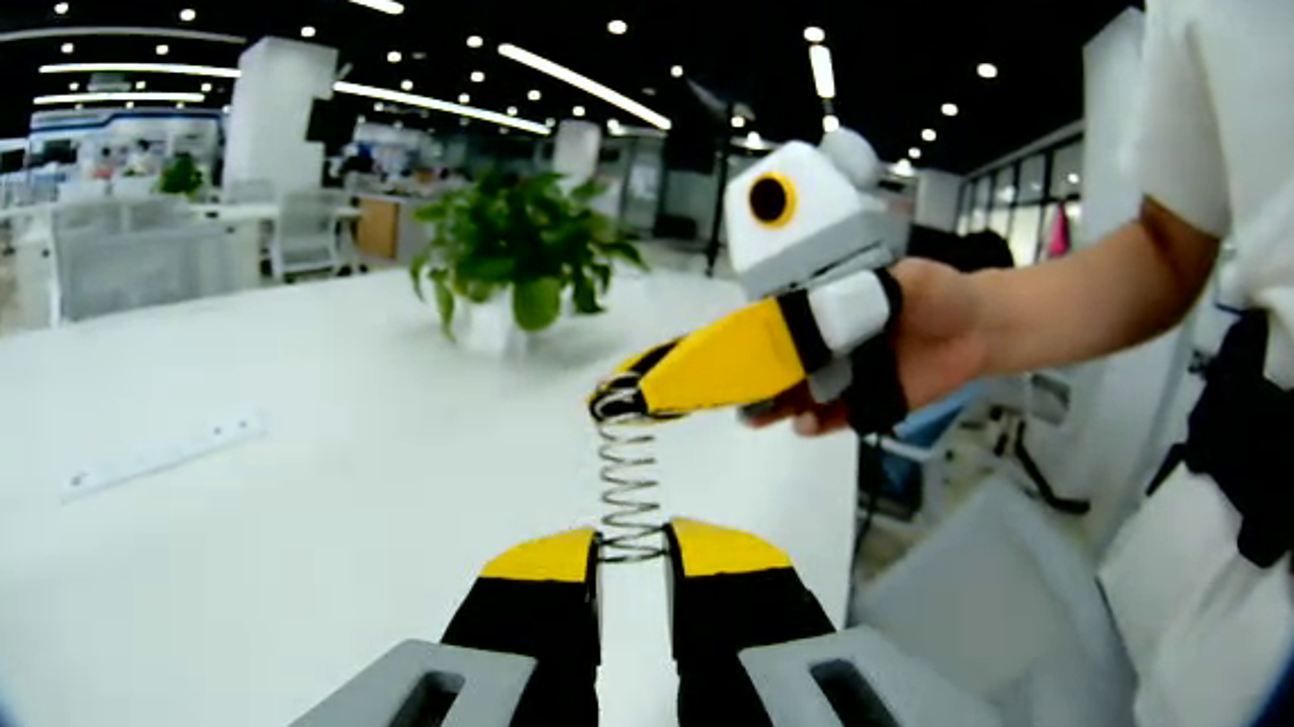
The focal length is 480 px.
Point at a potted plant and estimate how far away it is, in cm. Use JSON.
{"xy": [522, 243], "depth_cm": 68.2}
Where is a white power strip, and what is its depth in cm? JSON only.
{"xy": [225, 431], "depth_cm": 37.8}
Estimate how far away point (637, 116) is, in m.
5.57
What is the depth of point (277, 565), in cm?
25.0
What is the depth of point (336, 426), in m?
0.46
